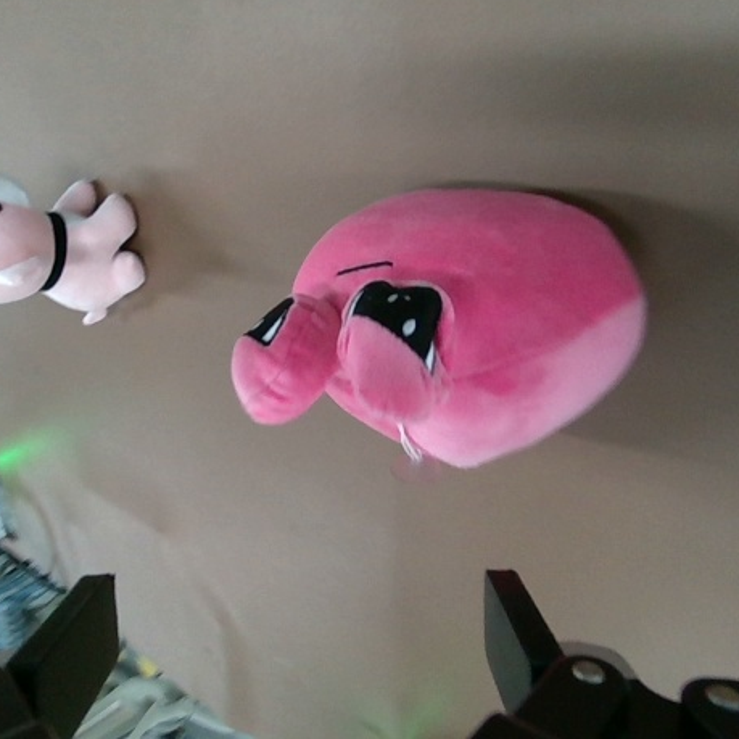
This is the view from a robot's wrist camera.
(1) how much sideways and how much vertical for the gripper to target the toy at (x=464, y=319)
[1] left 6.0 cm, down 6.4 cm [2] right 6.0 cm, up 6.4 cm [3] right 6.0 cm, down 6.4 cm [4] left 6.0 cm, up 6.4 cm
Solution: [2] right 6.0 cm, up 6.4 cm
(2) The toy at (x=464, y=319) is how far from the camera?
[1] 24.7 cm [2] 53.6 cm
Solution: [1] 24.7 cm
